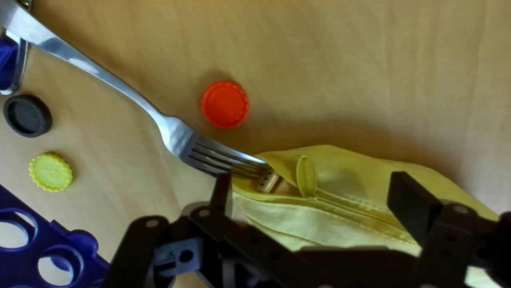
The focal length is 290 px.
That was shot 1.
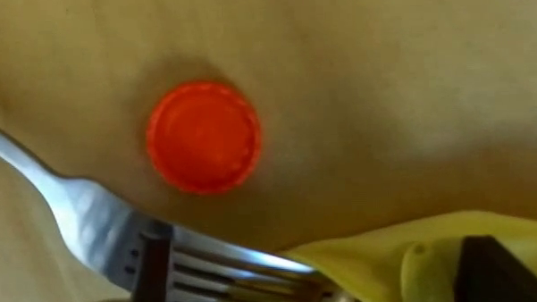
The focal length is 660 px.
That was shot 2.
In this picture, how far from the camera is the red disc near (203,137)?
0.180 m
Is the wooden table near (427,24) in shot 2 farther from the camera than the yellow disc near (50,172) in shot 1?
no
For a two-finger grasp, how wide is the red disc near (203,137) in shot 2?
0.032 m
